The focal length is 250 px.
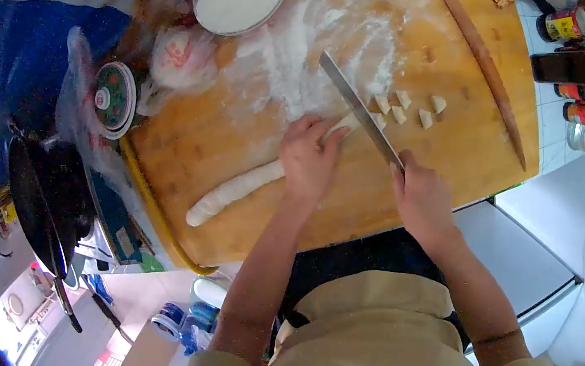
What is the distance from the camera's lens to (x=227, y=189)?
0.435 m

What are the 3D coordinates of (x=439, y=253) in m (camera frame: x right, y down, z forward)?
(0.182, 0.094, 0.272)

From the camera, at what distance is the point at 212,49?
33.8 centimetres

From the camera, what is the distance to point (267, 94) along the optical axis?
38.1 cm

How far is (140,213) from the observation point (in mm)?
524

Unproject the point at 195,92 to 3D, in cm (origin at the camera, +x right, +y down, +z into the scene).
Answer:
(-16.8, -14.5, 38.2)

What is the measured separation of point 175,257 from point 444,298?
1.879 feet

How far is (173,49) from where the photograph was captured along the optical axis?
318mm

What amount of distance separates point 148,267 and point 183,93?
496 mm

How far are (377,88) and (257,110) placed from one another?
192mm

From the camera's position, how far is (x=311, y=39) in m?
0.340

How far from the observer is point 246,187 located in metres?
0.429

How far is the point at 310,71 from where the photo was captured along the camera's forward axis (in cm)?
35.8

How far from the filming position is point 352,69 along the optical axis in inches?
13.67

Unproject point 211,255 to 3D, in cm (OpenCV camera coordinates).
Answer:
(-17.8, 15.4, 50.9)
